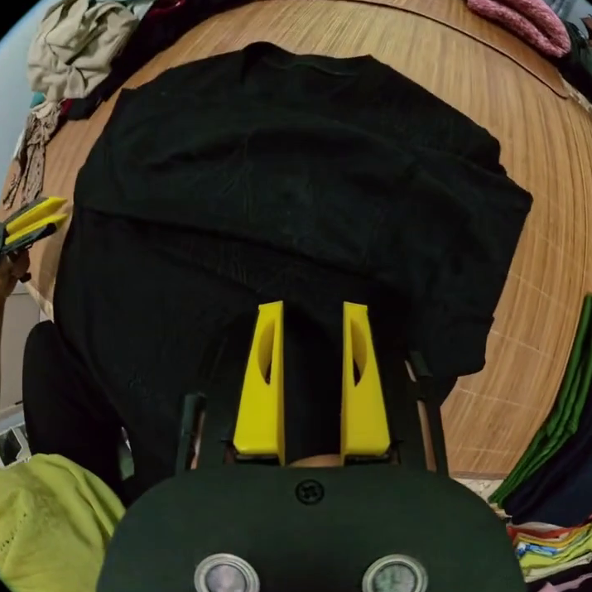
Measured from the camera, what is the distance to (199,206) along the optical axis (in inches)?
9.74

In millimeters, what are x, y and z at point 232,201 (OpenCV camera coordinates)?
(-71, -104, 239)

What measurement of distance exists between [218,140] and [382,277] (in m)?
0.257

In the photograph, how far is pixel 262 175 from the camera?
0.234m

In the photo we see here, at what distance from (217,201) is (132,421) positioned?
359mm

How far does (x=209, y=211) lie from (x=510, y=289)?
0.367 metres

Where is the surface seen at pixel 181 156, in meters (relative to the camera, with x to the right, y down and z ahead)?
(-0.153, -0.184, 0.256)

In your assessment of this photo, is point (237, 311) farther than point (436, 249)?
Yes

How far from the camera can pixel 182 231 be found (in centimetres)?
25.3

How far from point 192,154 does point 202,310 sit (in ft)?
0.659

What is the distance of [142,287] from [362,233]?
280 mm

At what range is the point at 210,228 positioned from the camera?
24.4cm

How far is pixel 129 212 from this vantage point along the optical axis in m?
0.266

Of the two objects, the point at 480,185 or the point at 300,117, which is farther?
the point at 300,117

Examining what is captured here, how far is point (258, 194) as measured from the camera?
9.17 inches

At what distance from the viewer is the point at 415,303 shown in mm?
204

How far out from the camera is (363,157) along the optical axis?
0.698ft

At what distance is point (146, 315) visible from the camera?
0.274 metres

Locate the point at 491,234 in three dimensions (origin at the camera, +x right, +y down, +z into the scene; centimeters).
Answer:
(20.5, -7.1, 18.6)

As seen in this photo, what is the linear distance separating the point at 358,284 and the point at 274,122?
0.722 ft
